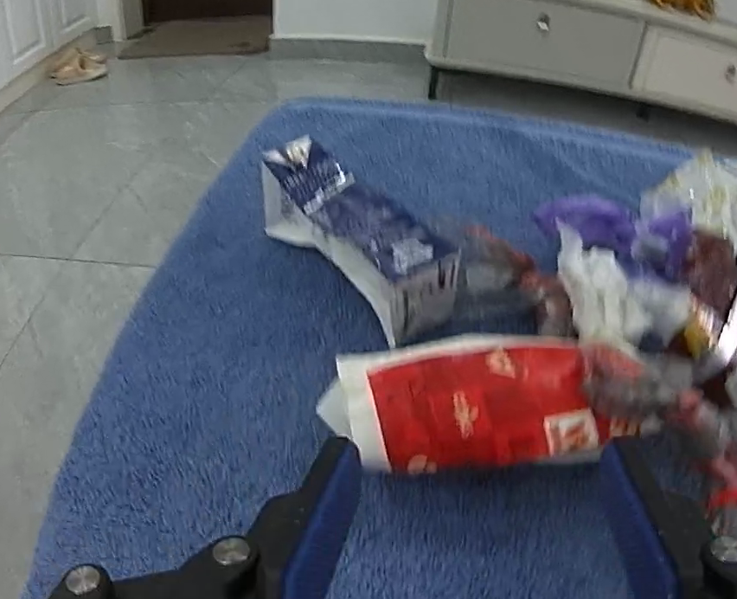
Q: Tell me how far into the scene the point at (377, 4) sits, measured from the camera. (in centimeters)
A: 166.2 cm
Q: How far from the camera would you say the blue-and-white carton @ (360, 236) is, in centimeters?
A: 24.3 cm
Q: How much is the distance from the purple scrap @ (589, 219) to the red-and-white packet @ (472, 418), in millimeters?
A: 162 mm
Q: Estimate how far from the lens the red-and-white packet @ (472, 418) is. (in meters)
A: 0.188 m
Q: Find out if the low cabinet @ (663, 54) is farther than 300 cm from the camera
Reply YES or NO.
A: NO
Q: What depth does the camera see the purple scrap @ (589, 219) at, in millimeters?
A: 288 mm
